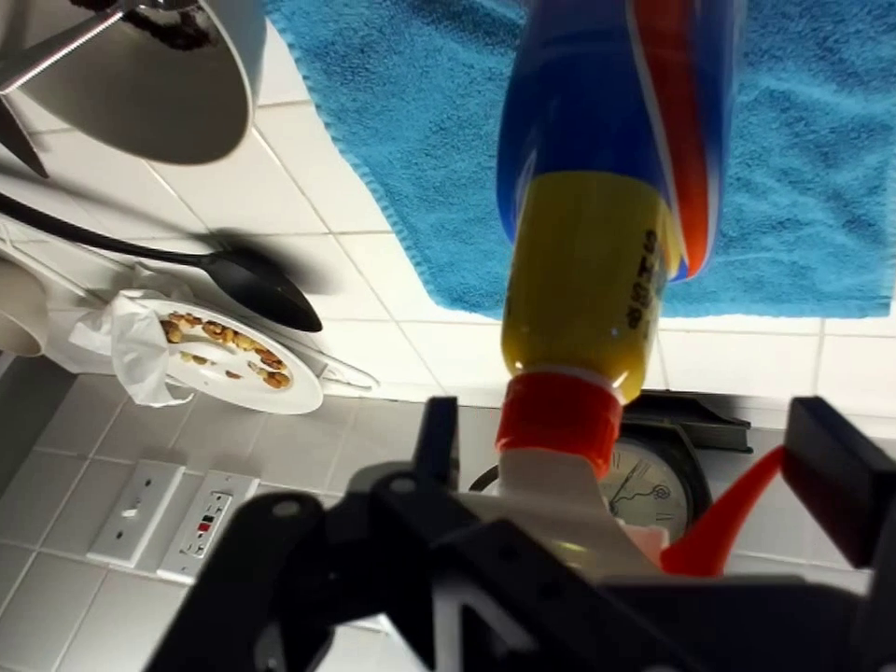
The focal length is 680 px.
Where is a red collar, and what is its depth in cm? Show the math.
Pixel: (560, 420)
Opposite edges: (503, 404), (618, 434)
Apparent size = √((618 − 503)² + (434 − 404)²) = 119 px
Physical size ≈ 3.1 cm
Depth = focal length × physical size / apparent size = 680 × 3.1 / 119 = 17.7 cm
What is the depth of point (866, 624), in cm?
7.7
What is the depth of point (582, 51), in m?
0.198
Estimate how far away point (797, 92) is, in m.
0.321
